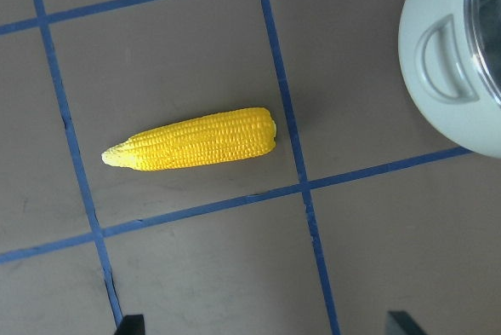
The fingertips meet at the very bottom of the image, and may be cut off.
State whether the lid at (485, 55) appears left or right of the gripper. Format: JSON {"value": "right"}
Compute the distance between the fingertips and the corn at (241, 134). [millimetres] A rough figure will do. Format: JSON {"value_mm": 253}
How far should the end effector advance along its axis to be level with the lid at (485, 55)? [millimetres] A rough figure will do. Format: JSON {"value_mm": 160}
